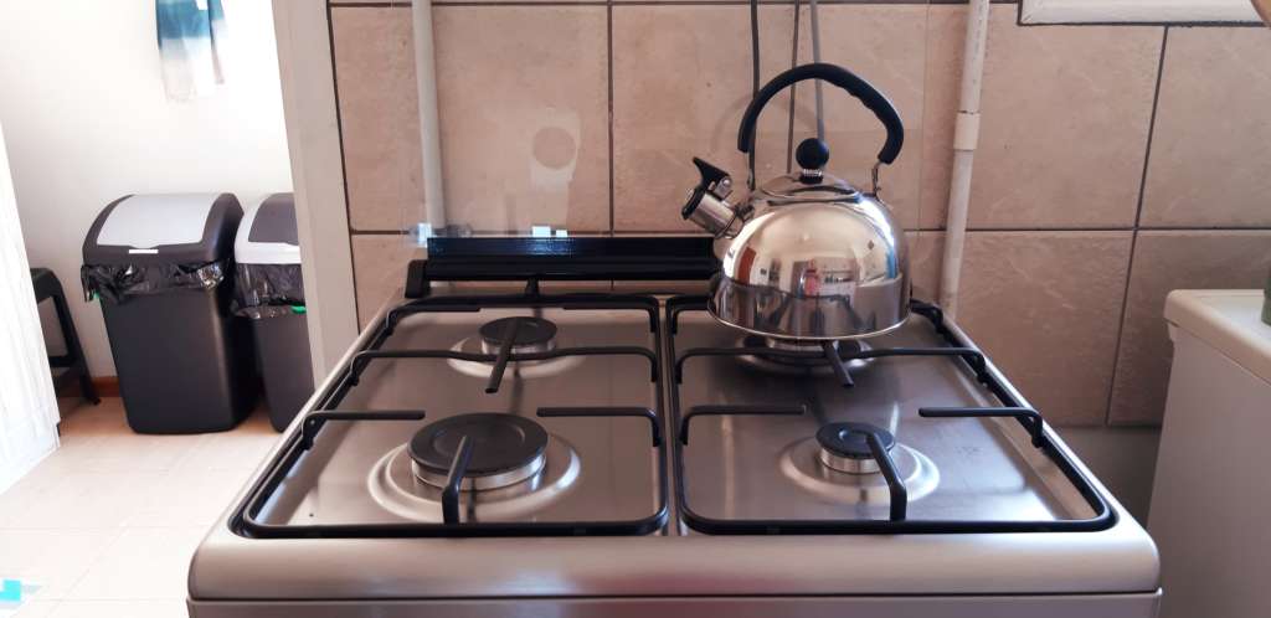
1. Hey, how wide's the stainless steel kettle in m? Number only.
0.199
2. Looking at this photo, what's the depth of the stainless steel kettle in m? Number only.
1.185
